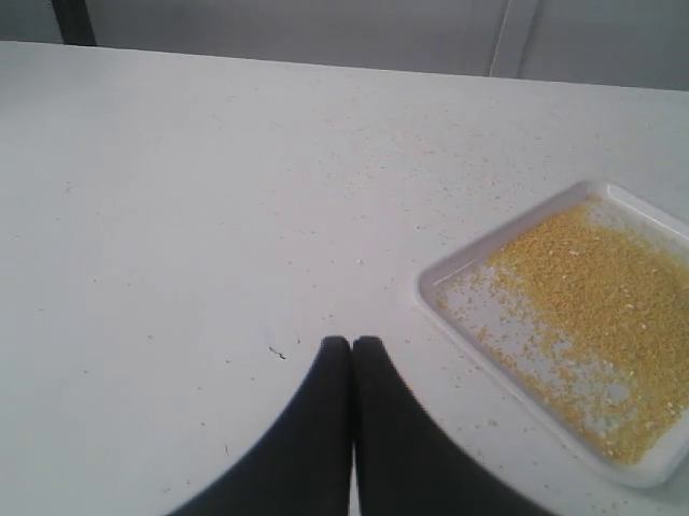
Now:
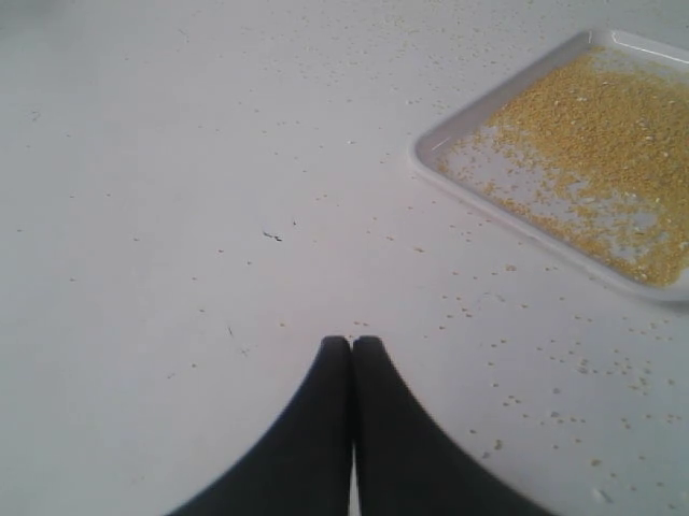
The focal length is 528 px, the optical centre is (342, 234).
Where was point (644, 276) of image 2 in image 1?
[610, 453]
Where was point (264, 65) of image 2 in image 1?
[288, 164]
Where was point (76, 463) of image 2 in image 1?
out of view
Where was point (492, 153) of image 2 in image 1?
[488, 296]
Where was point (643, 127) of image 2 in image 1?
[626, 293]
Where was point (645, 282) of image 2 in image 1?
[611, 459]
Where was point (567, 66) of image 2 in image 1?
[565, 214]
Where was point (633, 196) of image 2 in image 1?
[610, 365]
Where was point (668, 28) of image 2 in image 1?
[660, 187]
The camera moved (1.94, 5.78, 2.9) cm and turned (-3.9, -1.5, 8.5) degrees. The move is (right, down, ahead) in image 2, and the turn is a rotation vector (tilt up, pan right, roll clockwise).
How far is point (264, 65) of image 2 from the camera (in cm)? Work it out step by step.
Match in image 1: (288, 164)
Lens distortion: small
Corrected for the turn = (288, 164) rotated by (3.9, 1.5, -8.5) degrees = (289, 135)
Parallax in y = 135 - 65 = 70 px
Pixels from centre = 135 - 234 = -99 px
Depth = (focal length * move down - pixels from centre * move ahead) / parallax = (528 * 5.78 - (-99) * 2.9) / 70 = (3051.84 - (-287.1)) / 70 = 3338.94 / 70 = 47.7 cm
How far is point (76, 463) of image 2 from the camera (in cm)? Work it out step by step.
Match in image 1: out of view, so can't triangulate
Estimated depth: about 23.3 cm
